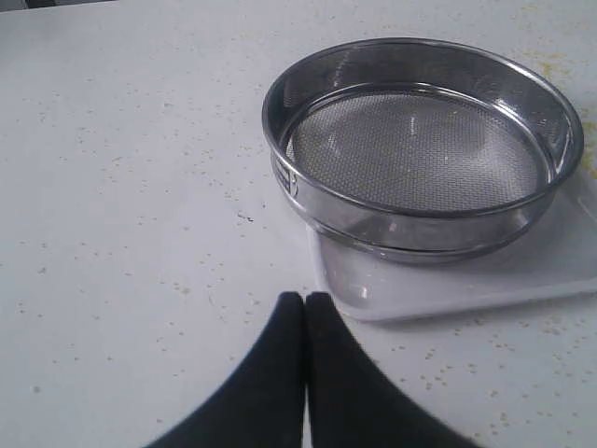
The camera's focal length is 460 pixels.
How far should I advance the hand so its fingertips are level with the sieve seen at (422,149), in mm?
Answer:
242 millimeters
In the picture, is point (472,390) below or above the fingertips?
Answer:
below
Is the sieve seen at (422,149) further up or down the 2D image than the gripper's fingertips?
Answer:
up
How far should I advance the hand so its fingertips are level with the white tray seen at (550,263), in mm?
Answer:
152 millimeters
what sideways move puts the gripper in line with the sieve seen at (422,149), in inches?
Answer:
3.7 inches to the right
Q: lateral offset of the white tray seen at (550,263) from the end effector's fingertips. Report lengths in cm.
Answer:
15.3 centimeters to the right
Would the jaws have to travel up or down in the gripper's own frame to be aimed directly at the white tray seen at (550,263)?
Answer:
down
